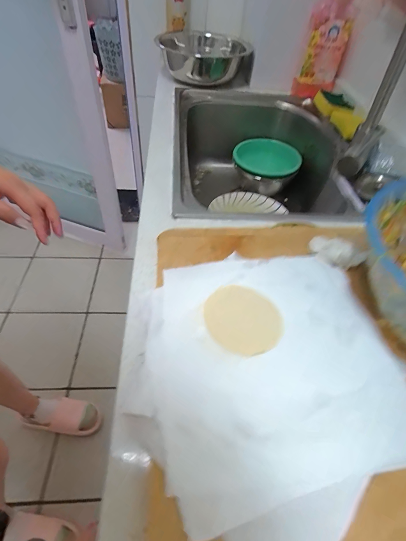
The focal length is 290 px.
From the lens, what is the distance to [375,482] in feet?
0.747

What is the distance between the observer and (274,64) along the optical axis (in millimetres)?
877

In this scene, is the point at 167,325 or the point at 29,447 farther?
the point at 29,447

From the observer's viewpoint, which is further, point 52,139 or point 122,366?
point 52,139

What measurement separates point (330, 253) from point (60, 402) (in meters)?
0.942

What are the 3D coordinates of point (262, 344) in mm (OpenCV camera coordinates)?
(59, 75, 293)

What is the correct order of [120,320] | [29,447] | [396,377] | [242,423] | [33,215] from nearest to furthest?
1. [242,423]
2. [396,377]
3. [33,215]
4. [29,447]
5. [120,320]

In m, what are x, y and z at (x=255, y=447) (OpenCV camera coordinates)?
(0.041, 0.139, 0.229)

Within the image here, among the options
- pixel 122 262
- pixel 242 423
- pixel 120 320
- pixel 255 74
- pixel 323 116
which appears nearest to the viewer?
pixel 242 423

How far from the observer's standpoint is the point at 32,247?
4.593 feet

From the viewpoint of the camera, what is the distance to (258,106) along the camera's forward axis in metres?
0.845

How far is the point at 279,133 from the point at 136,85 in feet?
1.797

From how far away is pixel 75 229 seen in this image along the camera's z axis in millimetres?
1395

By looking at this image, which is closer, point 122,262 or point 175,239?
point 175,239

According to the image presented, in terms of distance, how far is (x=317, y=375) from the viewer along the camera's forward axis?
0.901 feet

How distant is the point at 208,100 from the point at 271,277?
661mm

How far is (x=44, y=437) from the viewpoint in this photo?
2.990 ft

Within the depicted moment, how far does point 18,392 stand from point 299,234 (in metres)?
0.842

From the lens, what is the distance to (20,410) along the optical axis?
0.834 m

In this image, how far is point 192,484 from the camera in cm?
21.5

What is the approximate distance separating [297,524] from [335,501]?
0.108 ft

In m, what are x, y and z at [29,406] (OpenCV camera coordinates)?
(-0.506, 0.396, 0.847)

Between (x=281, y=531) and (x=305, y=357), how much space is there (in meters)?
0.135
